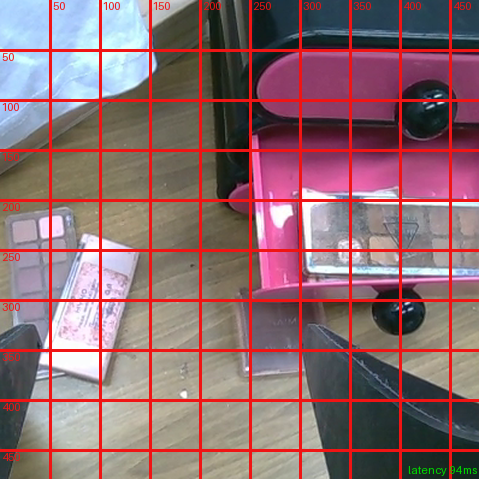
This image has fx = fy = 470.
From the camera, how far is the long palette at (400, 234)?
Approximately 30.1 centimetres.
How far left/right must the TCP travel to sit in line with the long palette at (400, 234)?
14.1 centimetres to the right.
